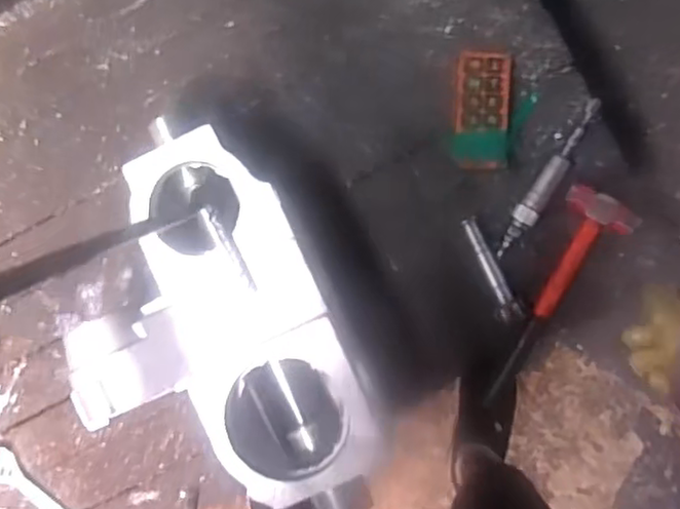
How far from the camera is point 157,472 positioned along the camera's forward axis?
102.6 cm

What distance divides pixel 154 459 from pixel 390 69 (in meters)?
0.66

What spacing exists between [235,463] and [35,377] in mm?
404

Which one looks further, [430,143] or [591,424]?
[591,424]

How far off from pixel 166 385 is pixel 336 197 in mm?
350

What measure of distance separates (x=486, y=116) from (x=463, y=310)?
0.902 feet

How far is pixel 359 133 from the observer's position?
983mm

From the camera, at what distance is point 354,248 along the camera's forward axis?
3.259 feet

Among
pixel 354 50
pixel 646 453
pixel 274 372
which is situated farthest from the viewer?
pixel 646 453

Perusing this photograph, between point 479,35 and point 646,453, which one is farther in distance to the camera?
point 646,453

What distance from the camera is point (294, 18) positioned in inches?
38.68

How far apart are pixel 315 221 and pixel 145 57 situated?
35.1 centimetres

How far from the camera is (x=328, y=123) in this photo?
0.98 m

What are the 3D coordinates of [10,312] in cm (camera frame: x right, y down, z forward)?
(-49.2, 8.7, 103.7)

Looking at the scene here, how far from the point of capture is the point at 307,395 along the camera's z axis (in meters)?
0.91

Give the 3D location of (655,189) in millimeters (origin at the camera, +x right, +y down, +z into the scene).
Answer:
(564, -116, 1238)

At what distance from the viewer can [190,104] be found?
3.296 feet

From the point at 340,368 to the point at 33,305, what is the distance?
517 mm

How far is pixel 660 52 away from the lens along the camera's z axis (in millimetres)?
1226

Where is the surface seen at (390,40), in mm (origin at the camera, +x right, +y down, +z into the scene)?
(71, -297, 963)

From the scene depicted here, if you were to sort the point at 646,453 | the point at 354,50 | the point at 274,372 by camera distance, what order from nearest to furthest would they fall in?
the point at 274,372
the point at 354,50
the point at 646,453

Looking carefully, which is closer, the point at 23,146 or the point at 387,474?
the point at 23,146

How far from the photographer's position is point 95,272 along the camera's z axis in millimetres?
1039
